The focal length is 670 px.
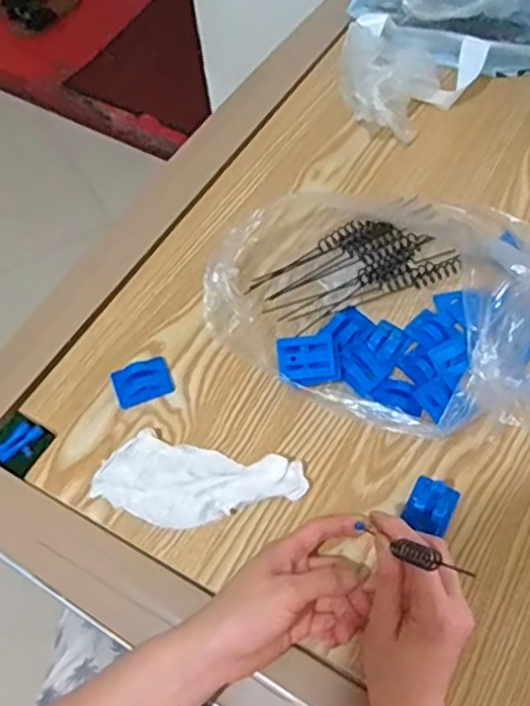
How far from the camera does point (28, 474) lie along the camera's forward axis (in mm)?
533

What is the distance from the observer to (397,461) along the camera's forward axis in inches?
20.18

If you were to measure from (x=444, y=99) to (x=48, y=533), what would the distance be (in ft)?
1.86

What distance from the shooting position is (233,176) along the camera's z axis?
2.206ft

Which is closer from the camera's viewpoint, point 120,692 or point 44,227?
point 120,692

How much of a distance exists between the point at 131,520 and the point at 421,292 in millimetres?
308

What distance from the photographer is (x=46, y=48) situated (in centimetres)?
208.5

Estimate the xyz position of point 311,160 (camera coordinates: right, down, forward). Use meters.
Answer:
(0.049, -0.191, 0.676)

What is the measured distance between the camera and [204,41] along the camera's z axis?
4.422 ft

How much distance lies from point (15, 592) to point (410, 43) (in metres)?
1.13

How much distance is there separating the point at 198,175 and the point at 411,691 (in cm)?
50.6

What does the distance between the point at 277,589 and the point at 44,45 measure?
2.08 m

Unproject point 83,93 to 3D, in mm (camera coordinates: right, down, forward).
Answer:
(-529, -769, 2115)

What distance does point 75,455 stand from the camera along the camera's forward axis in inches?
21.17

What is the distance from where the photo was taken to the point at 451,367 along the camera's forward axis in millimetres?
533

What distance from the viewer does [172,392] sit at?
1.834 feet

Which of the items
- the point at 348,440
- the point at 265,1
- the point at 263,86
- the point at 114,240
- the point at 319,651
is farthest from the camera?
the point at 265,1

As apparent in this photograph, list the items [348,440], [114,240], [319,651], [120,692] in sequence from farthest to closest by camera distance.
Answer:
1. [114,240]
2. [348,440]
3. [319,651]
4. [120,692]

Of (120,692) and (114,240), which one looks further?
(114,240)

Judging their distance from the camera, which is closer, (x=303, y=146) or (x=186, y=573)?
(x=186, y=573)

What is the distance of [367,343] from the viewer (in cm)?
55.5

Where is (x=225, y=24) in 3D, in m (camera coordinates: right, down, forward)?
(-0.068, -0.618, 1.312)

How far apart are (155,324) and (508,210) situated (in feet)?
1.15
